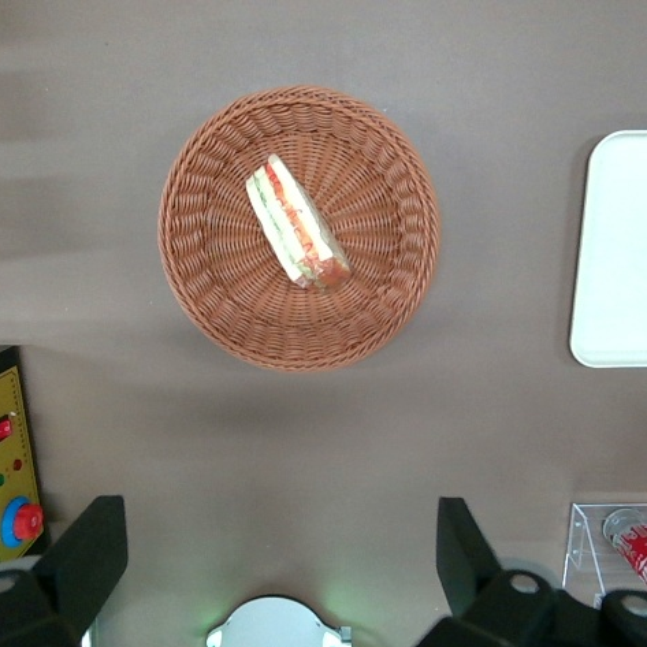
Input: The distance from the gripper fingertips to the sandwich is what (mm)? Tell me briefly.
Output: Estimated at 344 mm.
